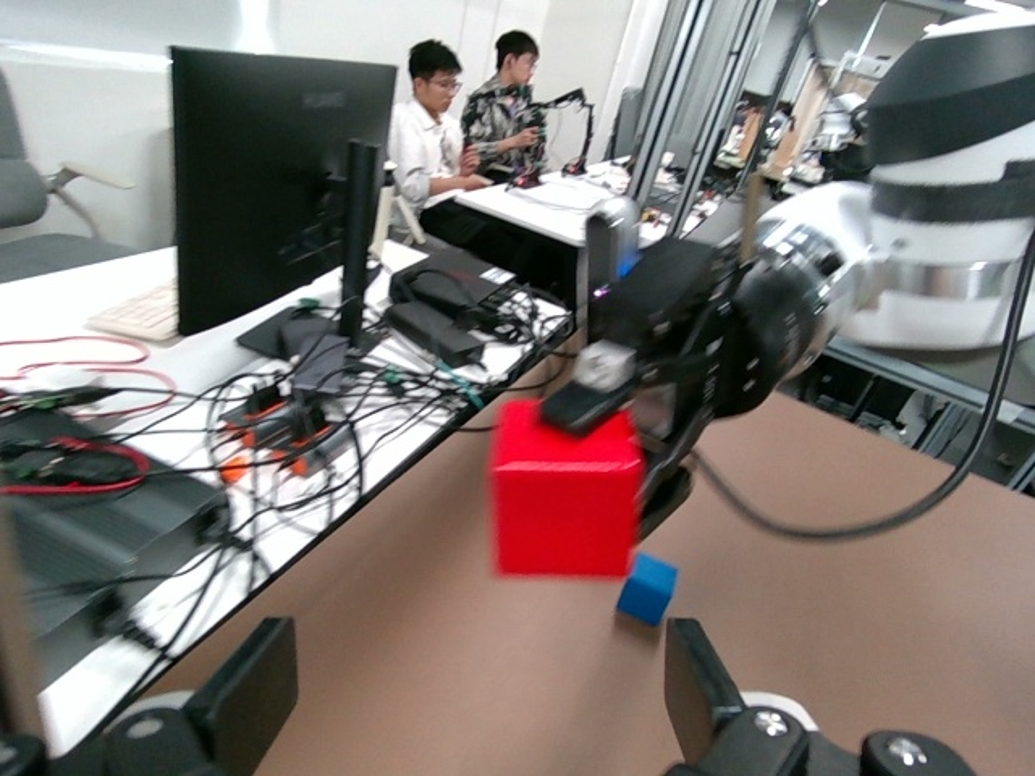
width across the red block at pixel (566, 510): 2 inches
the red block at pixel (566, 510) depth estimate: 10 inches
